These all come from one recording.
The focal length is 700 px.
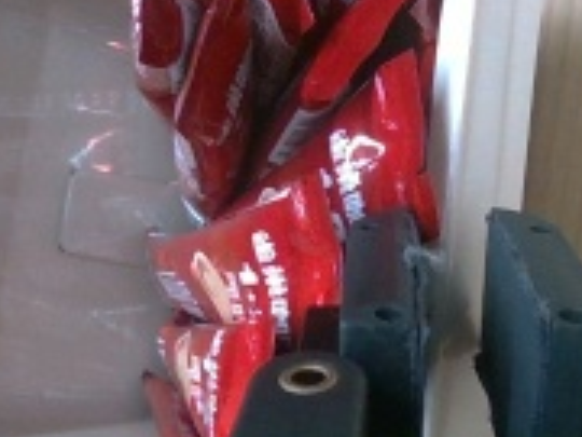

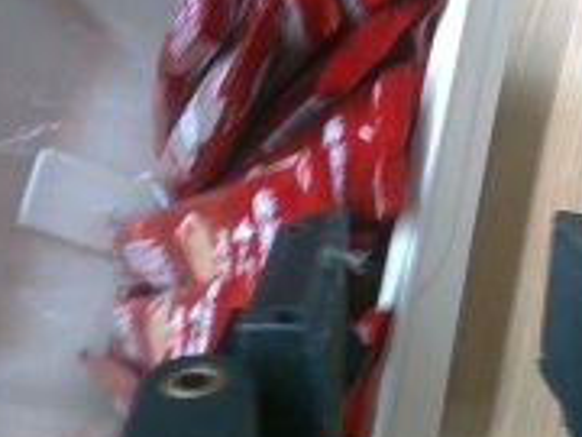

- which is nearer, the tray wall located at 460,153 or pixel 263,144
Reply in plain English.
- The tray wall located at 460,153 is in front.
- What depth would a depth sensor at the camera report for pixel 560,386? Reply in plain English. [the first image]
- The camera is 69 mm from pixel 560,386.
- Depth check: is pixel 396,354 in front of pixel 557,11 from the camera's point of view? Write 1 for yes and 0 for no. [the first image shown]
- 1
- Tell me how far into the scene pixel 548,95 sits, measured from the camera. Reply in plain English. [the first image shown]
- The camera is 162 mm from pixel 548,95.
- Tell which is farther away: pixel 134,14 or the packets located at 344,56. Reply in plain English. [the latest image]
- Pixel 134,14 is the more distant one.
